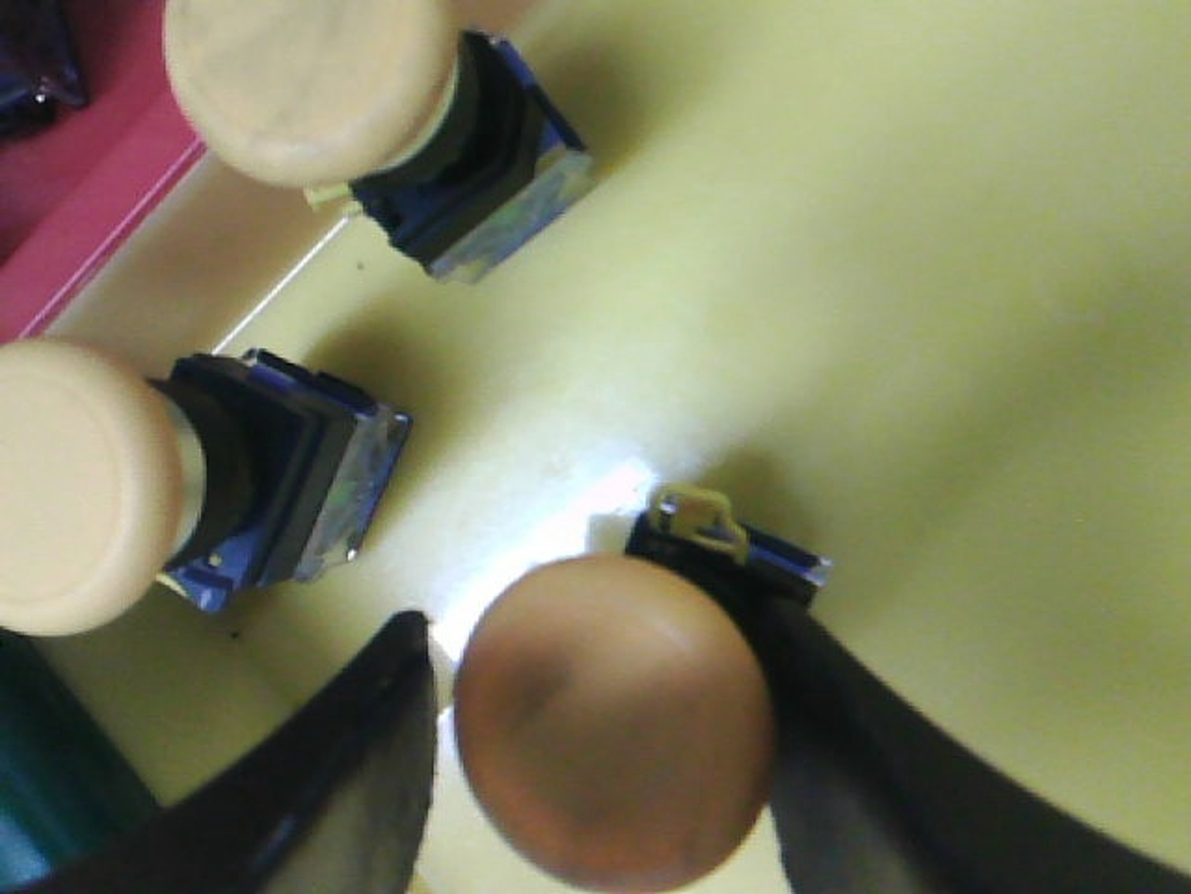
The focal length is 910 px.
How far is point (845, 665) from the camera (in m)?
0.10
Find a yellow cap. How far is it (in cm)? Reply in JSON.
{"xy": [93, 479], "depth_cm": 11.7}
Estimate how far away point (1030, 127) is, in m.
0.17
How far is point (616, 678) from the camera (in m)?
0.10
